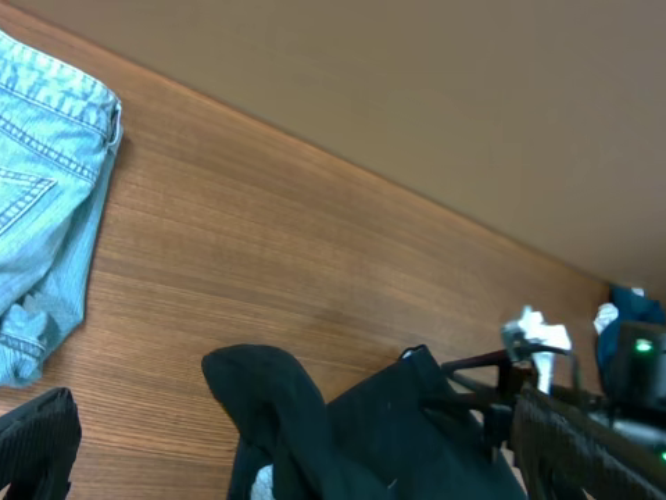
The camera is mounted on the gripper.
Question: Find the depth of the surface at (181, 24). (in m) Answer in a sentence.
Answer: The surface at (181, 24) lies at roughly 0.438 m from the camera.

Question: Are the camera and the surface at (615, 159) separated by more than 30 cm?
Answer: Yes

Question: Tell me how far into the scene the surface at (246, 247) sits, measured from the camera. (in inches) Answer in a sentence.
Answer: The z-distance from the camera to the surface at (246, 247) is 18.1 in.

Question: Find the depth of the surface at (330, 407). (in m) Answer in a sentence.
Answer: The camera is separated from the surface at (330, 407) by 0.428 m.

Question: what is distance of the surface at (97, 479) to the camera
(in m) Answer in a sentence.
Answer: The estimated depth of the surface at (97, 479) from the camera is 0.305 m.

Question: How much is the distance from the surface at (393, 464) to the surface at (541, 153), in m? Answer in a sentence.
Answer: As the crow flies, the surface at (393, 464) to the surface at (541, 153) is 0.407 m.

